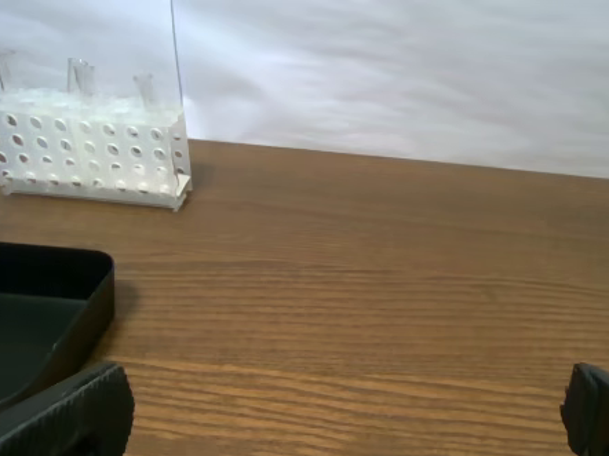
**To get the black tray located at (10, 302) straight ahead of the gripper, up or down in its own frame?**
Move the gripper down.

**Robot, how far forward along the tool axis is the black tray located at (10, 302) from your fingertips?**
Something like 196mm.

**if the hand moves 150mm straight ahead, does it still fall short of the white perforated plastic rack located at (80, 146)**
Yes

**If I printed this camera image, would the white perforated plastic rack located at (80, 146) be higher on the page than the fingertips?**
Yes.

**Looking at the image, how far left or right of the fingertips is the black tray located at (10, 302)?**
That's 253mm left.

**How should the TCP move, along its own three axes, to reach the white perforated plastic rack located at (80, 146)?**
It's 258mm left, 39mm down and 343mm forward.

